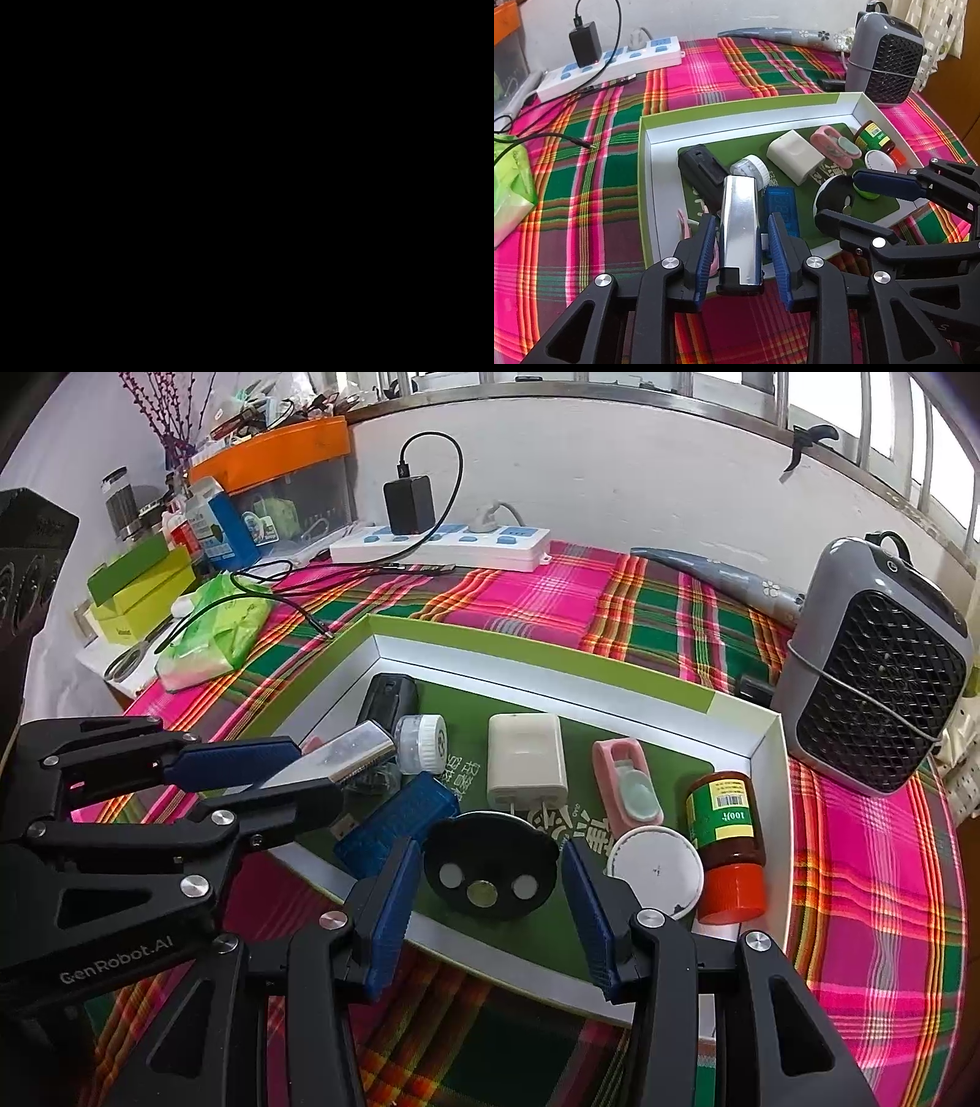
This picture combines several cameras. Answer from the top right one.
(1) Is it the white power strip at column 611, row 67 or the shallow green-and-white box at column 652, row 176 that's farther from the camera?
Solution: white power strip
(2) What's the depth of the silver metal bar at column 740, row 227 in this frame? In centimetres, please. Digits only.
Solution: 11.7
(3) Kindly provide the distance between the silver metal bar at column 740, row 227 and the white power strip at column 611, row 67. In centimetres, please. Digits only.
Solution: 29.9
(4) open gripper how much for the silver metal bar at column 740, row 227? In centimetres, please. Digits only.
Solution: 2.2
